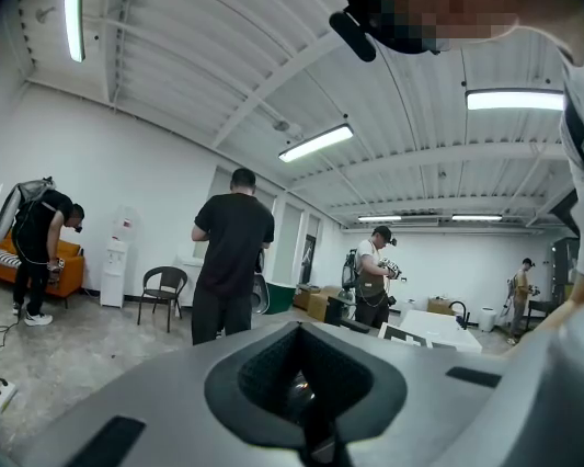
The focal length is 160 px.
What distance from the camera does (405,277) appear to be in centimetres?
405.0

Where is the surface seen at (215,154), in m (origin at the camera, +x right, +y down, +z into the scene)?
(-1.457, -1.516, 2.854)

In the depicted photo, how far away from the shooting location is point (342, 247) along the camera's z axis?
5188 millimetres

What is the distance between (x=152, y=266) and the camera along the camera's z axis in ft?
7.001

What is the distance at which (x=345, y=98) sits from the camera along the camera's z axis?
5.133 ft

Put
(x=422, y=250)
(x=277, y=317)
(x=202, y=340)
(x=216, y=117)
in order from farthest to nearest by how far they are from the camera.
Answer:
1. (x=422, y=250)
2. (x=277, y=317)
3. (x=216, y=117)
4. (x=202, y=340)

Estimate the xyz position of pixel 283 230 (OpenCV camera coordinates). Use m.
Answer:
(-0.223, -0.070, 4.169)

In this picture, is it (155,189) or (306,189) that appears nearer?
(155,189)

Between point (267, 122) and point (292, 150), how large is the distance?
0.565 meters

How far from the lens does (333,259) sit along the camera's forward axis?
17.048 feet

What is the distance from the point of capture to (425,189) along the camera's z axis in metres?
2.805

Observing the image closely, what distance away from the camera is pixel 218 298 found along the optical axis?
3.138 ft

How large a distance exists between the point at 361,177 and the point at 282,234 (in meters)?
2.253

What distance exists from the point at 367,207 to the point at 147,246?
4816 millimetres

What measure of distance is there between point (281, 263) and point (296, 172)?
2.207 m

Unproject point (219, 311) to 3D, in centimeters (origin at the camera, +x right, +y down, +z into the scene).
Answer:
(-46.9, 50.0, 95.8)

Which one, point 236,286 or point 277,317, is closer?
point 236,286

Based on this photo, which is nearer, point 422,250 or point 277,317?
point 277,317

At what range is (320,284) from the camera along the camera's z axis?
502.5 centimetres

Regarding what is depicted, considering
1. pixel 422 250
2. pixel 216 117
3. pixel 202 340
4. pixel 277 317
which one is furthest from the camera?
pixel 422 250

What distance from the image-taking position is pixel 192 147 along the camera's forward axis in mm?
2541

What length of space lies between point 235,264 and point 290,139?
2301 millimetres

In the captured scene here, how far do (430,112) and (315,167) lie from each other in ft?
7.044
